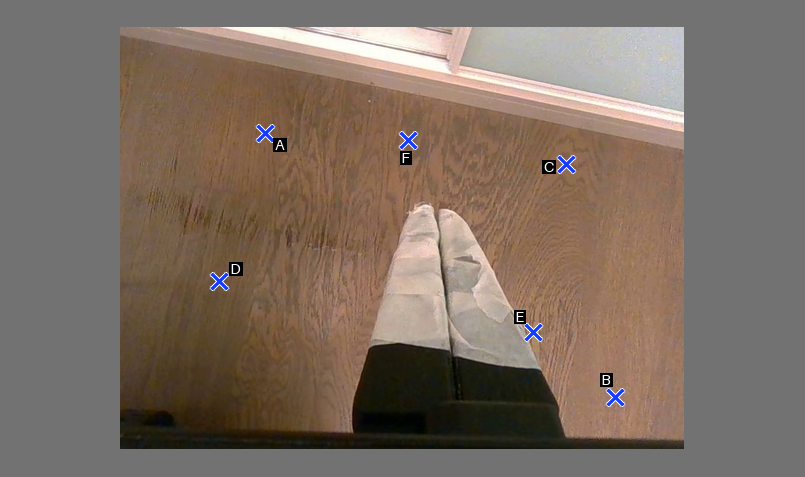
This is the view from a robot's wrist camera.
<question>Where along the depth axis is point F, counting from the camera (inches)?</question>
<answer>roughly 23.9 in</answer>
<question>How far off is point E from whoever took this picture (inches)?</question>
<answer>roughly 23.6 in</answer>
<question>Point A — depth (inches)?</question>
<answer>roughly 23.5 in</answer>
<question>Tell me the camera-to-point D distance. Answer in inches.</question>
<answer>roughly 22.7 in</answer>
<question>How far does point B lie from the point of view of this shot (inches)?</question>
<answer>roughly 23.7 in</answer>
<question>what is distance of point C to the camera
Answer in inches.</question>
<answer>roughly 24.3 in</answer>
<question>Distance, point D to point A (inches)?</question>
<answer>roughly 9.5 in</answer>
